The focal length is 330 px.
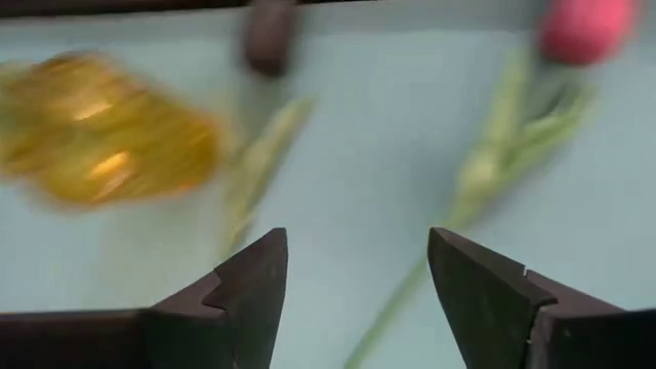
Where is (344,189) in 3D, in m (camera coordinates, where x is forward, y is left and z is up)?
(0.203, -0.006, -0.003)

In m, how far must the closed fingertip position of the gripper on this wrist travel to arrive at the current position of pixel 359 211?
0.092

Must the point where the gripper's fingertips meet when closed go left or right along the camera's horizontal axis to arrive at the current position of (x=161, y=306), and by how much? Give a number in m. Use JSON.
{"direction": "left", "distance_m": 0.042}

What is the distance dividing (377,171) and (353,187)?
0.057 ft

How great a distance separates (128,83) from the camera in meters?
0.154

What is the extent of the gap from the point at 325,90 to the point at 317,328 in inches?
5.78

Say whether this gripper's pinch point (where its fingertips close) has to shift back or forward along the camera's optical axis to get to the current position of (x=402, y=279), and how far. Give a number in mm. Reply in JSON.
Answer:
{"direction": "forward", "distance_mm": 87}

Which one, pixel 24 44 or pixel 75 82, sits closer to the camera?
pixel 75 82

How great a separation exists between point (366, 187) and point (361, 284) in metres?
0.059

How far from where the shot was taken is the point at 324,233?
205 mm

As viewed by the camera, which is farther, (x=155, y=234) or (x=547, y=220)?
(x=155, y=234)

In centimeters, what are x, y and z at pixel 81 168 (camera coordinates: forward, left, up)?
(14.1, 10.9, 0.7)

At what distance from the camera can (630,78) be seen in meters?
0.173

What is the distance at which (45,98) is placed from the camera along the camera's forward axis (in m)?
0.129

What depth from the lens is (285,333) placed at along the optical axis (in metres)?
0.210

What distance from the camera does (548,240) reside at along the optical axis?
18.1 centimetres

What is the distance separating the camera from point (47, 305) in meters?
0.244

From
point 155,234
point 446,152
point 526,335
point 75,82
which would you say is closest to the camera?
point 526,335

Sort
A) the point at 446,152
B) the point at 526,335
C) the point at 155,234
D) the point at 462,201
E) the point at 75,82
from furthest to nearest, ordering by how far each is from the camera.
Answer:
the point at 155,234, the point at 446,152, the point at 462,201, the point at 75,82, the point at 526,335

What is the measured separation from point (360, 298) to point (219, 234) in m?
0.099

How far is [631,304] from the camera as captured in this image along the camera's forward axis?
173 mm

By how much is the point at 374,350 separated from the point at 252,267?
15.4 cm

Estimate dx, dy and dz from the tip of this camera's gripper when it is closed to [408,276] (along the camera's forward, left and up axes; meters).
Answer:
(0.086, -0.033, -0.035)

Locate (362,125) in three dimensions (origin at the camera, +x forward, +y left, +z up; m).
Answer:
(0.201, -0.017, 0.035)

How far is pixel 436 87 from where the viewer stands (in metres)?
0.193

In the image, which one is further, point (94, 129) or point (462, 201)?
point (462, 201)
